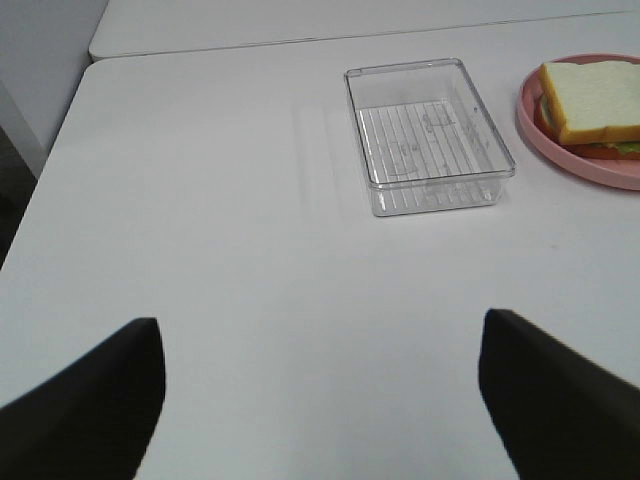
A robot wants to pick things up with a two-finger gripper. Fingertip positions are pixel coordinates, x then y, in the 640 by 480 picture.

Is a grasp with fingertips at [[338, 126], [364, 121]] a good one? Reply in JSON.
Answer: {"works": true}

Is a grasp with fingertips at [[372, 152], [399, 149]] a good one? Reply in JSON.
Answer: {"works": false, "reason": "misses"}

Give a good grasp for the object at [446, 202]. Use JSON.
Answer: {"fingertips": [[456, 137], [503, 135]]}

